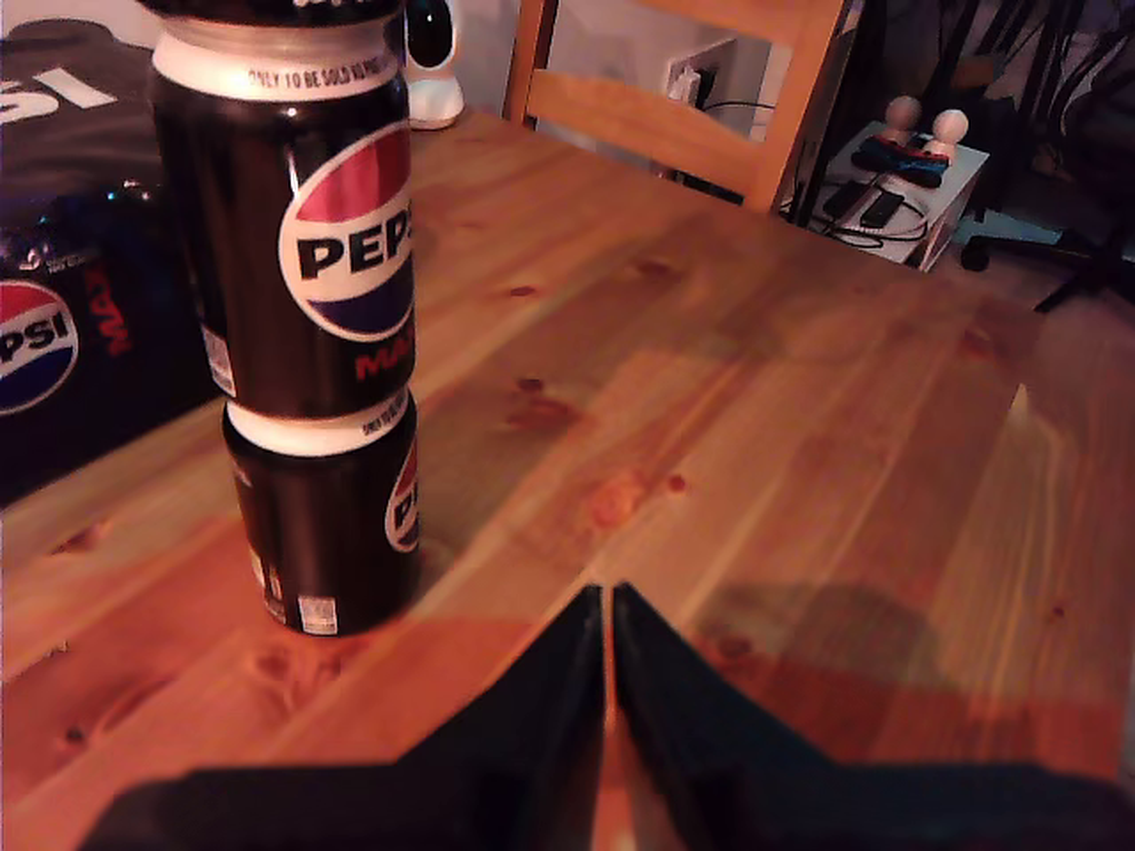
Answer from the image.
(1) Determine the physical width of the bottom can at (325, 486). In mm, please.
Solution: approx. 60 mm
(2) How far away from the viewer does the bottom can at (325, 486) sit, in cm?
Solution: approx. 26.7 cm
